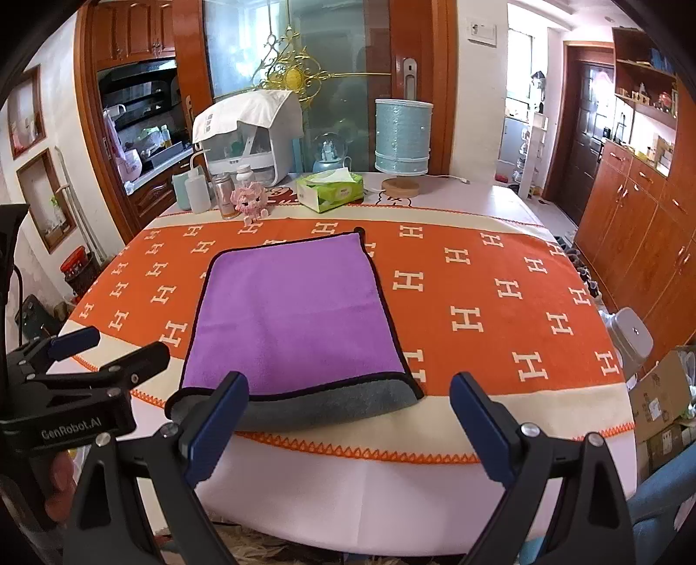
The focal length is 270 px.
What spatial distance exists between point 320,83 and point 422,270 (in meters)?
0.667

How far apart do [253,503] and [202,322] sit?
0.864ft

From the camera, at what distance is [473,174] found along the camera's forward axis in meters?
0.714

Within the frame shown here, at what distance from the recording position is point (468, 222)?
1.757 ft

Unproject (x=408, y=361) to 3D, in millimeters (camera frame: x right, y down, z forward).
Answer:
(72, 75, 311)

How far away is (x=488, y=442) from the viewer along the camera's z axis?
78 mm

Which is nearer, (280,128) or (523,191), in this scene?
(280,128)

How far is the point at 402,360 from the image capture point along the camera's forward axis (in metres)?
0.307

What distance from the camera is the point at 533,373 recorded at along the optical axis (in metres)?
0.277

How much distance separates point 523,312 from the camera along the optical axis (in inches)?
13.79

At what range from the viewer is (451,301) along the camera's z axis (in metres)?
0.374

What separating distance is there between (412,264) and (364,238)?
0.112 m

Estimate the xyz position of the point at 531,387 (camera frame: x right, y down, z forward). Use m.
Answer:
(0.231, 0.111, 0.265)

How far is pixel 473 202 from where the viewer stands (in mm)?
611

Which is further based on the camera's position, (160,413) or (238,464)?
(160,413)

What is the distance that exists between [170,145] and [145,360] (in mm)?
2074

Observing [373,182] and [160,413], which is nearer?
[160,413]

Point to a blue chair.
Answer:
(666, 513)
